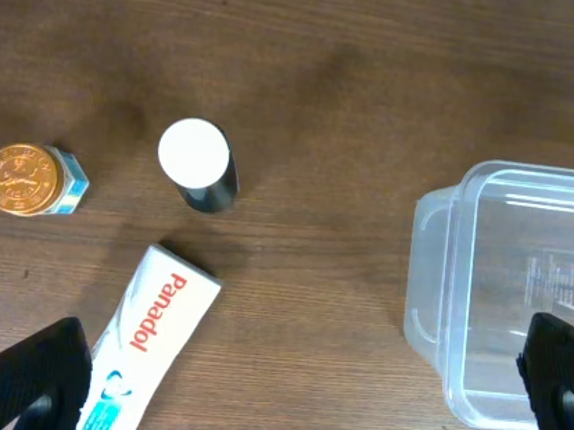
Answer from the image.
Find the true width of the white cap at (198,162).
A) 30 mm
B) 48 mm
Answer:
A
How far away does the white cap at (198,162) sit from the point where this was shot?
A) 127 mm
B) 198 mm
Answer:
B
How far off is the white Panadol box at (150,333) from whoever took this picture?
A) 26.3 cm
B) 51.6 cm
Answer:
A
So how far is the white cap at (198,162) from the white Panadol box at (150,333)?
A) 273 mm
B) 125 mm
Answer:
B
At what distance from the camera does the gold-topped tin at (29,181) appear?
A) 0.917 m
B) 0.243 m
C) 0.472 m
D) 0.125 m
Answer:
B
